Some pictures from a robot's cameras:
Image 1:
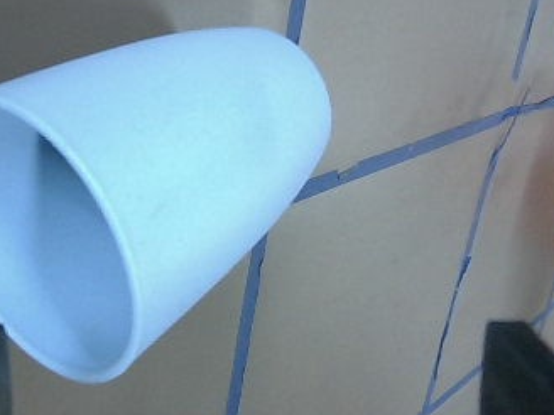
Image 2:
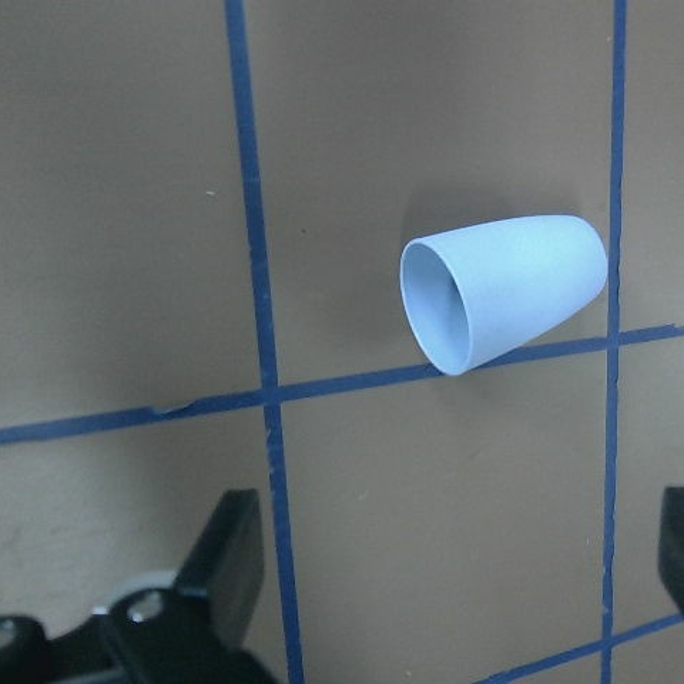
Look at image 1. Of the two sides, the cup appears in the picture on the left.
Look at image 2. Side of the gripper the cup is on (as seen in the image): right
